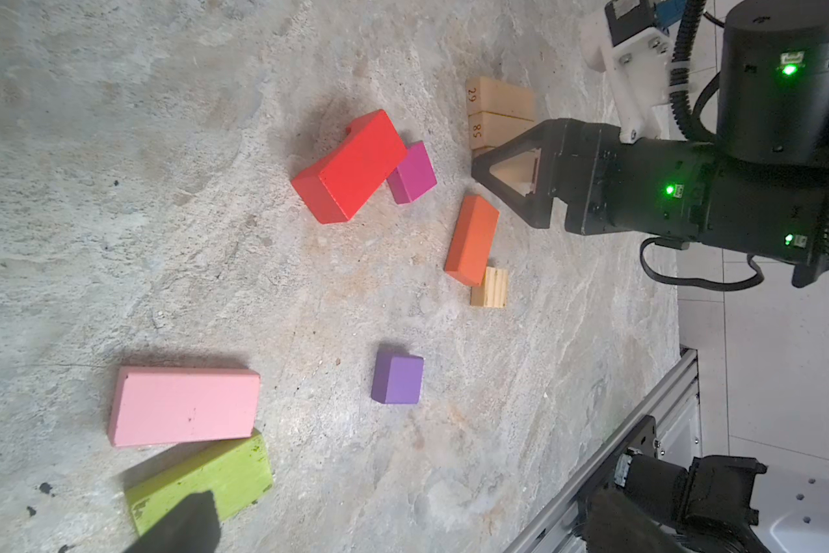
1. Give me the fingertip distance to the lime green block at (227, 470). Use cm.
14.9
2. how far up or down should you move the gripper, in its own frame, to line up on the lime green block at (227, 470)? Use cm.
8.9 down
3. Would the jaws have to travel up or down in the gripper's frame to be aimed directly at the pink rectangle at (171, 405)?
down
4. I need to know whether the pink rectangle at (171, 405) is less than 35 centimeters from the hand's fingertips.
Yes
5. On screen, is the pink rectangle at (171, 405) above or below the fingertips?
Above
